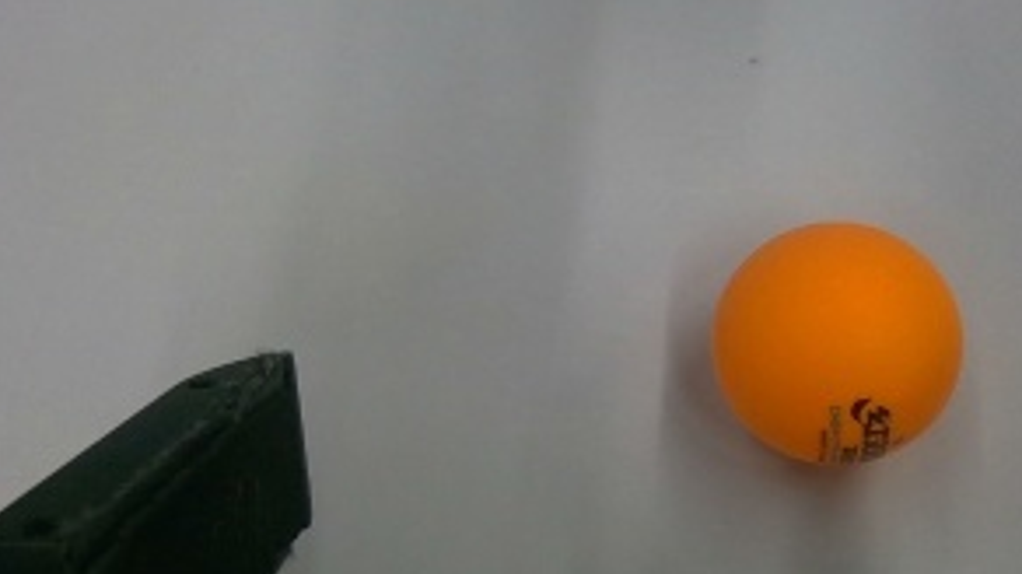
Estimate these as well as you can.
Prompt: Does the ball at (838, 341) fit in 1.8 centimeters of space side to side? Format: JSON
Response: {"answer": false}

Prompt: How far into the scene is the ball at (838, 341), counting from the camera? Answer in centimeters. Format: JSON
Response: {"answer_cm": 11}

